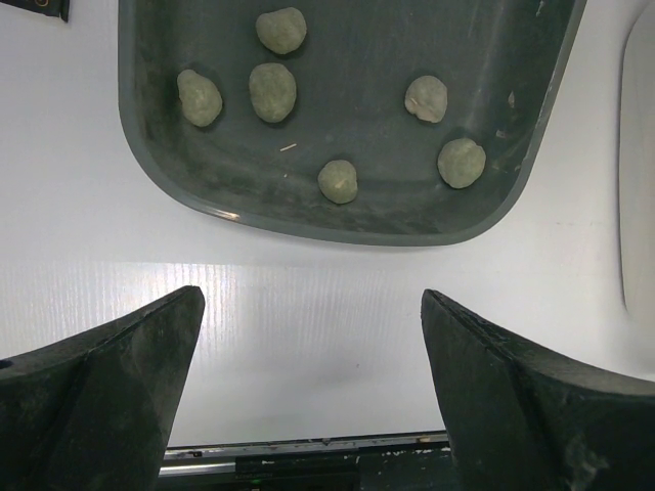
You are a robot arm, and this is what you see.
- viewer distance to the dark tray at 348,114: 11.5 in
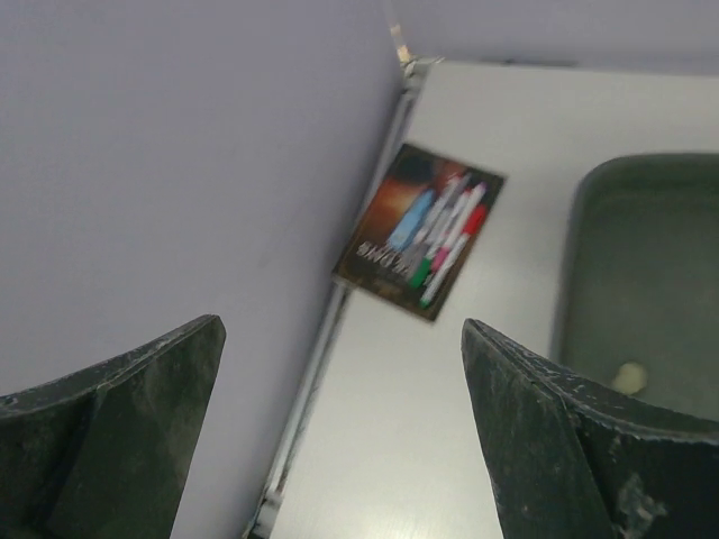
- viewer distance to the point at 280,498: 21.2 in
